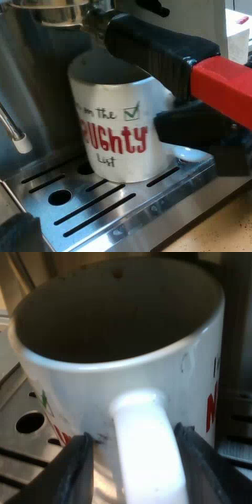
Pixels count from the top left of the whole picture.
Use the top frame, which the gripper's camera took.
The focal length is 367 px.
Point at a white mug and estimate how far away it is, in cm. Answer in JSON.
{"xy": [117, 130], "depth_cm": 28.0}
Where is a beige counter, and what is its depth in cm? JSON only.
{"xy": [243, 243], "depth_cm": 32.5}
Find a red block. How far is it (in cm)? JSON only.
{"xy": [243, 94], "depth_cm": 15.0}
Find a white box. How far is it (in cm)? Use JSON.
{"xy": [237, 36], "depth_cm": 50.1}
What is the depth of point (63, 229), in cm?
27.4
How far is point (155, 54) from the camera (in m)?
0.185
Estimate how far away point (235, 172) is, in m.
0.219
